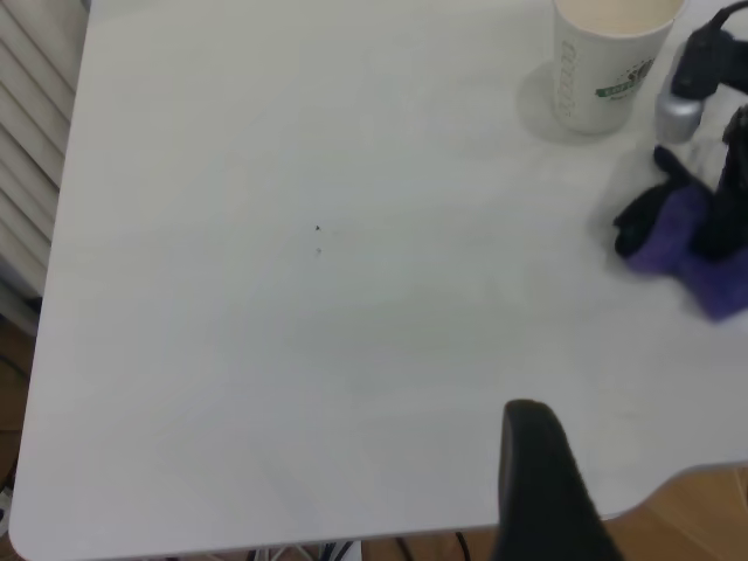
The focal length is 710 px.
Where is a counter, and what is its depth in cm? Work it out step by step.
Location: (293, 351)
Opposite edges: (47, 280), (672, 280)
Apparent size = 672 - 47 = 625 px
Actual size ~ 46.2 cm
Depth = focal length * actual size / apparent size = 710 * 46.2 / 625 = 52.5 cm
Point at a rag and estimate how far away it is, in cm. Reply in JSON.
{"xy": [688, 246], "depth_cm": 47.5}
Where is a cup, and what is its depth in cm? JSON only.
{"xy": [608, 59], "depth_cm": 47.5}
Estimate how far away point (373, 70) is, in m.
0.621
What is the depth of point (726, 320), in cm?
49.3
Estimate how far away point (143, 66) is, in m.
0.645
